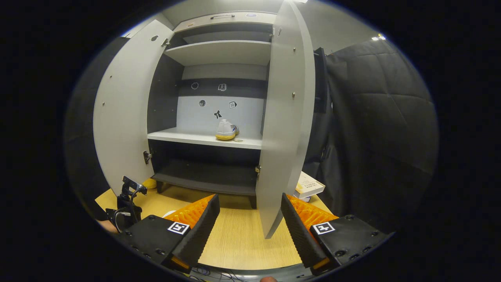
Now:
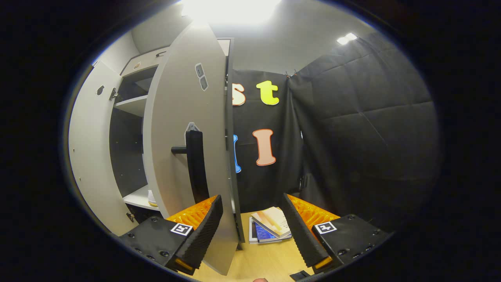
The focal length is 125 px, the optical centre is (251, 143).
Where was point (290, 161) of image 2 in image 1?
[317, 128]
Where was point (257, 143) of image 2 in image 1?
hidden
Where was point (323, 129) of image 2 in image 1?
[353, 104]
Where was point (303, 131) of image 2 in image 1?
[334, 102]
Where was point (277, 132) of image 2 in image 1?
hidden
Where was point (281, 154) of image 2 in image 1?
hidden
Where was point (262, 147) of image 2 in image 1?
hidden
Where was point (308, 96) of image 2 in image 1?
[342, 73]
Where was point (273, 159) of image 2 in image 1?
hidden
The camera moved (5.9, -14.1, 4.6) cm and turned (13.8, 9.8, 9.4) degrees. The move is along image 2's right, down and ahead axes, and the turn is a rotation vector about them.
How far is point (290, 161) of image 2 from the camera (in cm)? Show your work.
Match in image 1: (317, 128)
Lens distortion: too large to triangulate
Estimated depth ~ 100.4 cm
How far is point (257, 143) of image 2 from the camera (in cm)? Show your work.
Match in image 1: hidden, so can't triangulate
Estimated depth ~ 95.5 cm
